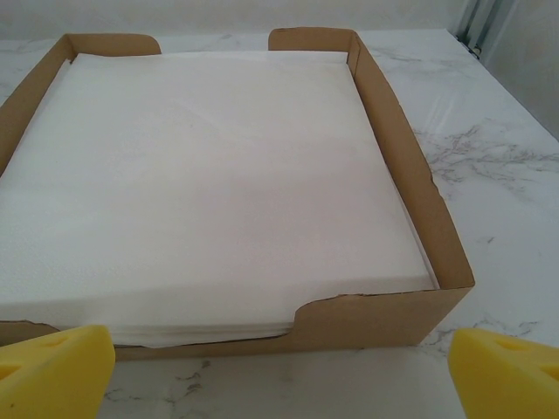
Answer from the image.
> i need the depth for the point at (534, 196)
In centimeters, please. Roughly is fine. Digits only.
23
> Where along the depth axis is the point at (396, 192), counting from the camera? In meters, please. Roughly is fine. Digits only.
0.18
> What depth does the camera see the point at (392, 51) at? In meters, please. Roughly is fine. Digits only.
0.36
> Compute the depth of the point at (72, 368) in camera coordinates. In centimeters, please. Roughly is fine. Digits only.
8
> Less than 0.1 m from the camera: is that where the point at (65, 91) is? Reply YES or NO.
NO.
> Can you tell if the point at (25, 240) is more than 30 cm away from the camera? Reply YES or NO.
NO.
